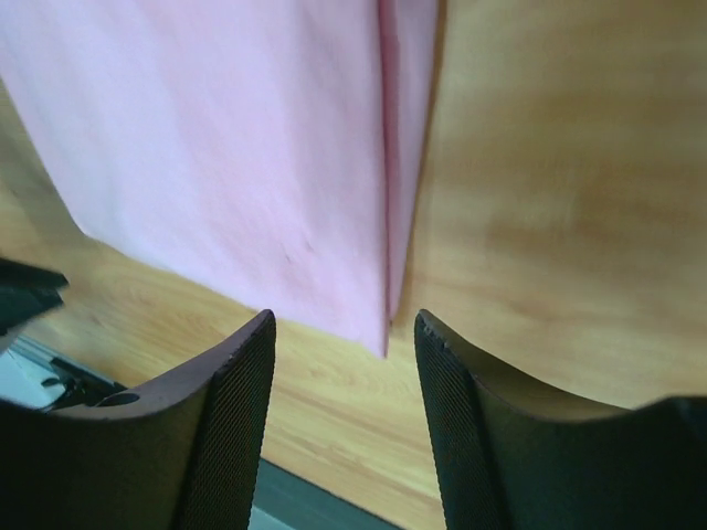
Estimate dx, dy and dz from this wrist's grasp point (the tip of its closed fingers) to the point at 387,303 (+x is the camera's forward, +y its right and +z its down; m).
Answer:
(0.043, 0.018, -0.002)

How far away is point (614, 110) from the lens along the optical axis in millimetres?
119

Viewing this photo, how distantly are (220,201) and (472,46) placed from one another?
12.2 cm

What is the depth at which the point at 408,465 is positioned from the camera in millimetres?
280

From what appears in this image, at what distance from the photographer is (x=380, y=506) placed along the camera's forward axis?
0.335 meters

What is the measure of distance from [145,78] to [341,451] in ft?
0.883

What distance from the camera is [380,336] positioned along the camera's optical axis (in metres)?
0.200

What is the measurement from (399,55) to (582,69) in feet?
0.169

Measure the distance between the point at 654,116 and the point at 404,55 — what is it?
7.1cm

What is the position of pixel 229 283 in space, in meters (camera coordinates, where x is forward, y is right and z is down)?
(0.229, -0.064, 0.011)

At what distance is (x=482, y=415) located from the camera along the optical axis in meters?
0.077

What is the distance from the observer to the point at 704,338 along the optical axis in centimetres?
14.0

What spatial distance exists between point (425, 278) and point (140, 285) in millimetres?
245

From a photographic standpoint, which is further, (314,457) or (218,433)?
(314,457)

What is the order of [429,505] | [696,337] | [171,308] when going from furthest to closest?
[171,308] → [429,505] → [696,337]

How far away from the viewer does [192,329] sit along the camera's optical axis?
0.329m

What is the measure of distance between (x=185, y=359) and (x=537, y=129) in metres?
0.334

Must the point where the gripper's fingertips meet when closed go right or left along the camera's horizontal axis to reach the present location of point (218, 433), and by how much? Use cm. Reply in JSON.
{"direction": "left", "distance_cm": 2.5}

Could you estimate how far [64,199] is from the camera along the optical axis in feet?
0.906

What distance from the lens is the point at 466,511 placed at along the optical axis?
0.087m

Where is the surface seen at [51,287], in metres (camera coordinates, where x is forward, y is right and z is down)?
(0.317, -0.223, 0.018)

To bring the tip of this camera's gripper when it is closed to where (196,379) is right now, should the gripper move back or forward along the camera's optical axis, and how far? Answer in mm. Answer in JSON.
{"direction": "back", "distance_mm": 63}

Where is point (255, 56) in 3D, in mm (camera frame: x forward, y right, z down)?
(140, -31, -68)

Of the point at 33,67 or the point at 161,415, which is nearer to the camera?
the point at 161,415

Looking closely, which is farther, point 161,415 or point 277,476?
point 277,476

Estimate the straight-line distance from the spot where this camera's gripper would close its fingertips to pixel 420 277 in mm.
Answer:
52

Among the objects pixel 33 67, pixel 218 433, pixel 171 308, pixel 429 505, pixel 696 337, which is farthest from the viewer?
pixel 171 308
